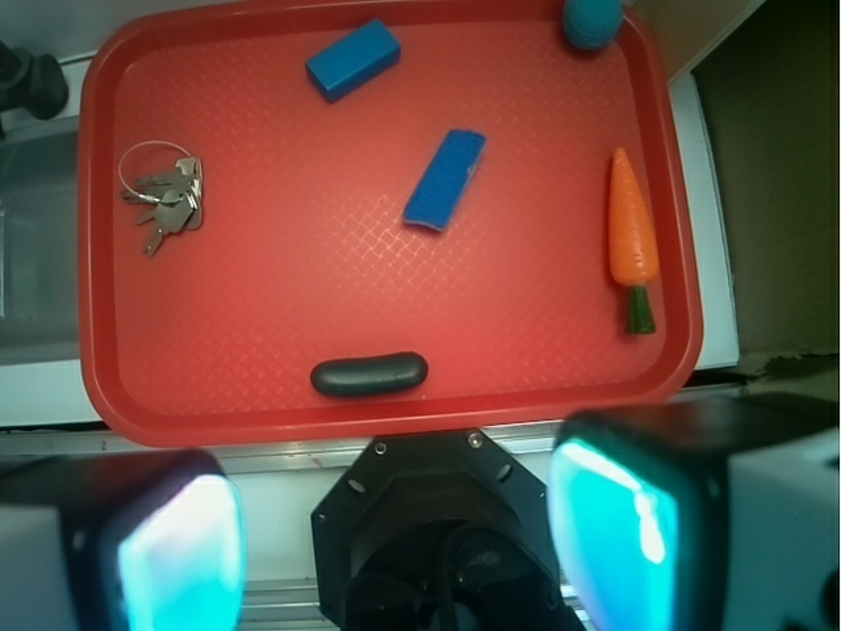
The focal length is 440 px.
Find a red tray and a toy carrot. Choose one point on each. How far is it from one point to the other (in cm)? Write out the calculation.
Red tray: at (264, 330), depth ≈ 29.0 cm
Toy carrot: at (631, 237), depth ≈ 27.5 cm
Gap in the image plane ≈ 24.8 cm
Depth gap = 29.0 − 27.5 = 1.5 cm
Straight-line distance = √(gap in the image plane² + depth gap²) = √(24.8² + 1.5²) = 24.8 cm
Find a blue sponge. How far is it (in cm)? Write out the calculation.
Position in the image: (446, 179)
Opposite edges: (422, 225), (468, 131)
Size in the image = √((468 − 422)² + (225 − 131)²) = 105 px
Real size ≈ 7.0 cm
Depth = focal length × real size ÷ size in the image = 440 × 7.0 ÷ 105 = 29.3 cm
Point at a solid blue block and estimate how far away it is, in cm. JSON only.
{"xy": [352, 59], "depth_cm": 29.1}
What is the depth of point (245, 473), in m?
0.285
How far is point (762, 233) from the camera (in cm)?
27.2
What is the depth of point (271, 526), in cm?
28.4
